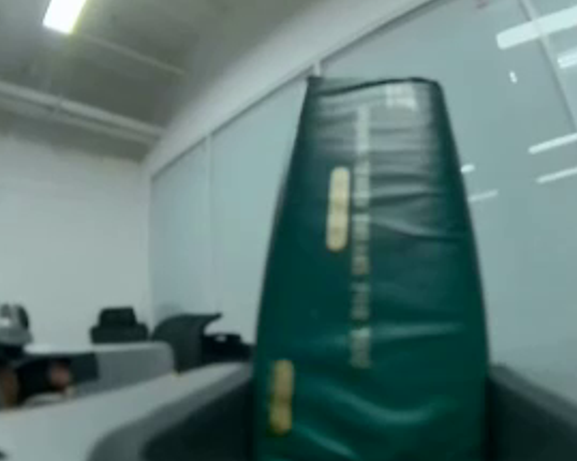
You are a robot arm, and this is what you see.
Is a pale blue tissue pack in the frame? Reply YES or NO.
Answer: NO
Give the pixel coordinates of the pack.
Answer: <376, 286>
